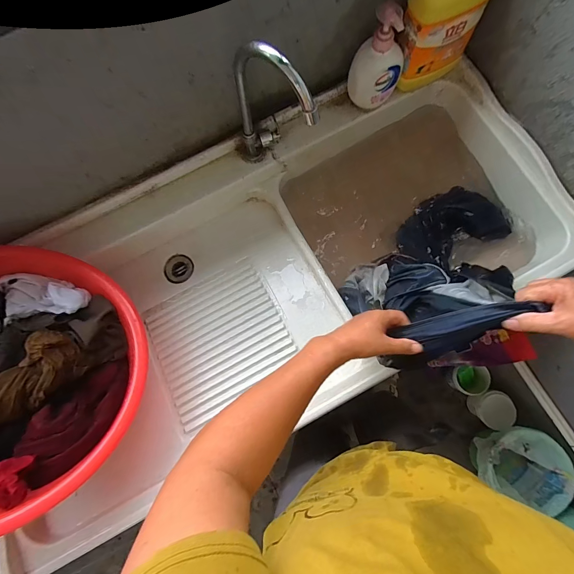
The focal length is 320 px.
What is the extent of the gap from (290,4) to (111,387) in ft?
2.224

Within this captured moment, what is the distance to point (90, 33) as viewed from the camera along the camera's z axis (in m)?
0.401

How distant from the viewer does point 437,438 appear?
0.447 metres

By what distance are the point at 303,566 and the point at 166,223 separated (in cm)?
64.2

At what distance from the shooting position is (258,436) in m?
0.314

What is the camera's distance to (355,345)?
1.303 ft

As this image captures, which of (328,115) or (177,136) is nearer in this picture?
(177,136)

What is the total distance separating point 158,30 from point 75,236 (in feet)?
1.376

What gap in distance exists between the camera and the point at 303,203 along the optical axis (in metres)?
0.733

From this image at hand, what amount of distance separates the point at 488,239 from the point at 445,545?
65.8 centimetres

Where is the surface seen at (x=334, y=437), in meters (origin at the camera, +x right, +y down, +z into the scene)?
(0.167, 0.522, 1.073)

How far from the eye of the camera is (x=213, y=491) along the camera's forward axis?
25.9cm

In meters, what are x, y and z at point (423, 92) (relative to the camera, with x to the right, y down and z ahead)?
(0.310, -0.436, 0.713)

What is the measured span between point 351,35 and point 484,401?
46.89 inches

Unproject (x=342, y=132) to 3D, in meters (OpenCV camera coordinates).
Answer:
(0.120, -0.329, 0.683)

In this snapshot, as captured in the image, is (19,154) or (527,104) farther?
(527,104)

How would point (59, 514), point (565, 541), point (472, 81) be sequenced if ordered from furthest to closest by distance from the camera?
point (472, 81) > point (59, 514) > point (565, 541)

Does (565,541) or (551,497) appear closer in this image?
(565,541)

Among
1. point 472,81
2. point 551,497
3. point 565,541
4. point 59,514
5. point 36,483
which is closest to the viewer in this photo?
point 565,541

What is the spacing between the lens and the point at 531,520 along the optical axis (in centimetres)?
21.1

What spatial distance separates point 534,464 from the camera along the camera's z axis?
3.347ft

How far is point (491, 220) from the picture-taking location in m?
0.691

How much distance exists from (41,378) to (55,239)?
0.284 meters
